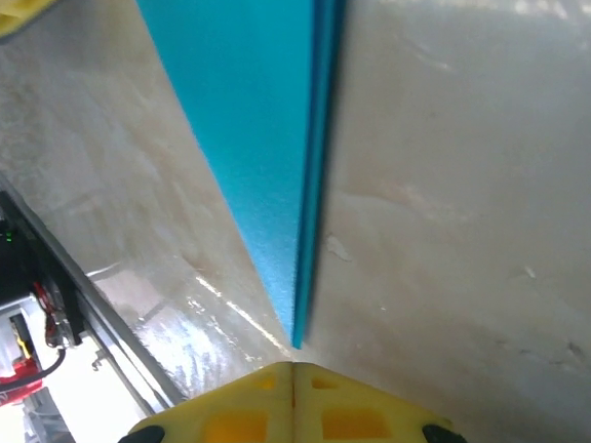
Looking at this photo, is the spot at <360, 2> farther from the camera than the spot at <174, 61>?
[1] No
[2] Yes
[1]

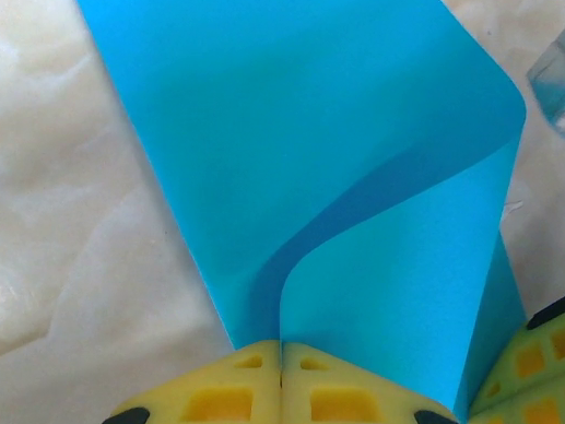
Looking at this photo, is the spot at <469, 103> farther from the camera than the spot at <164, 171>?
[1] Yes
[2] No
[1]

